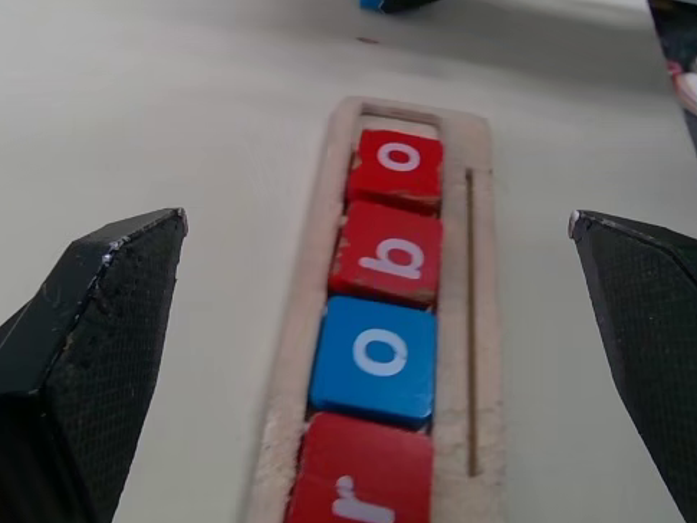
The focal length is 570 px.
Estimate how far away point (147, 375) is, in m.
0.08
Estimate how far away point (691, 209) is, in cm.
21.2
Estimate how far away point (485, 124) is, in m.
0.23
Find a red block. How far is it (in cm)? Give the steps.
Pixel: (364, 480)
Endpoints: (299, 471), (430, 478)
Apparent size = √((430 − 299)² + (478 − 471)²) = 131 px
Real size ≈ 3.0 cm
Distance from the camera = focal length × real size / apparent size = 570 × 3.0 / 131 = 13.1 cm
